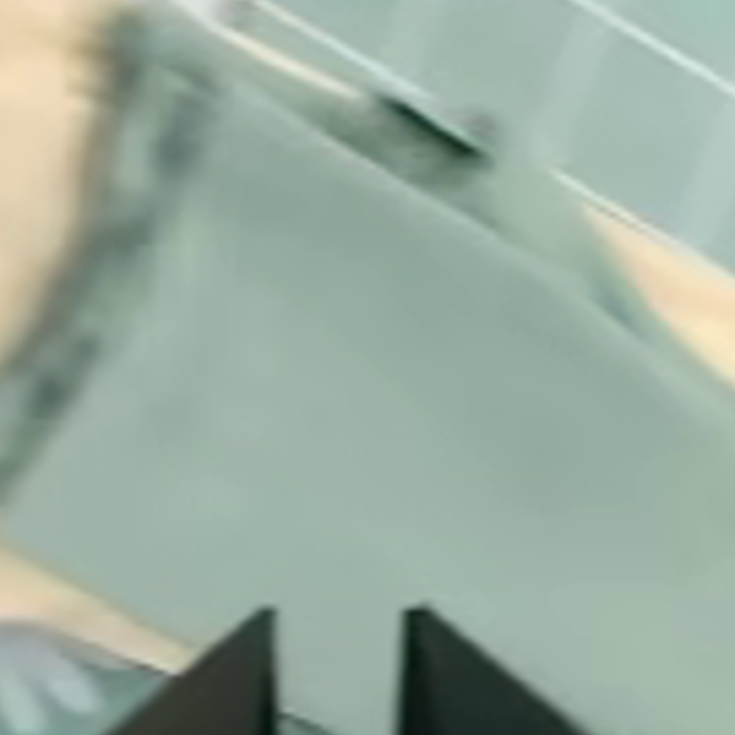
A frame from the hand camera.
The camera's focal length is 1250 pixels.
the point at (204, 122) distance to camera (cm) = 34.8
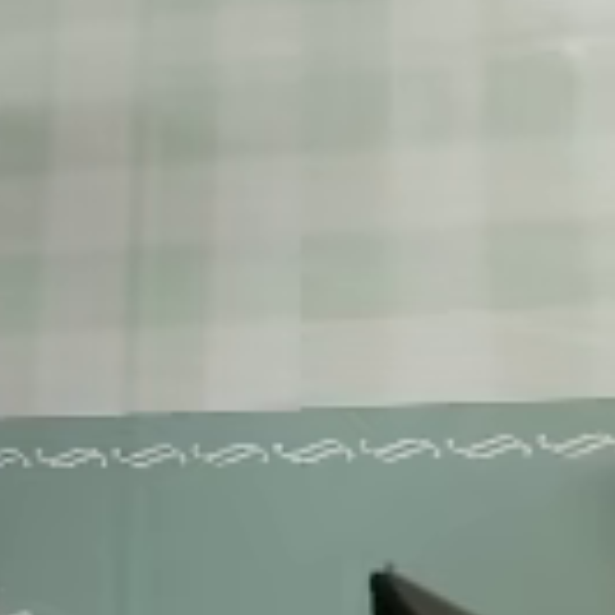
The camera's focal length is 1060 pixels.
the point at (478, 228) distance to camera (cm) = 47.8
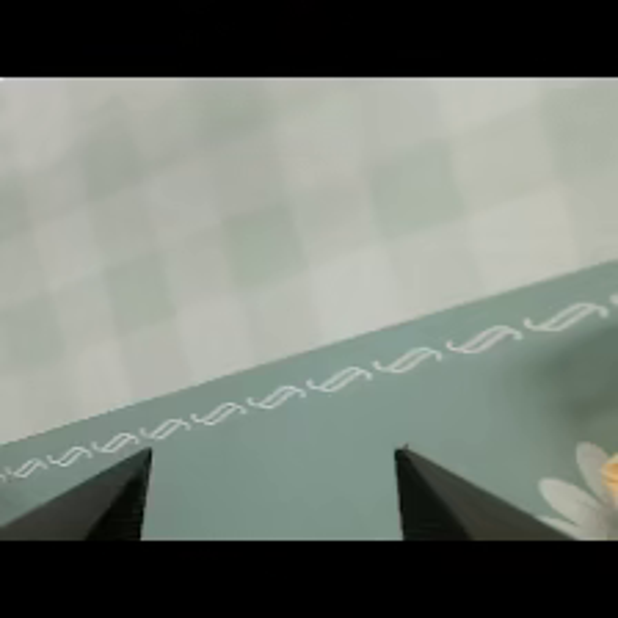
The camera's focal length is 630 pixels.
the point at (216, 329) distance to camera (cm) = 35.8
